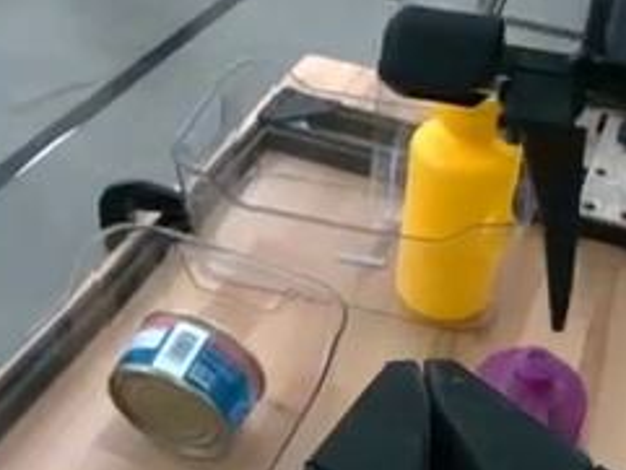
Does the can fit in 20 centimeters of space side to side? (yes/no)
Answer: Yes
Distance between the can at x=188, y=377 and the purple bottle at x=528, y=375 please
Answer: Around 20.6 centimeters
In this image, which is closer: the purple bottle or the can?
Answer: The purple bottle
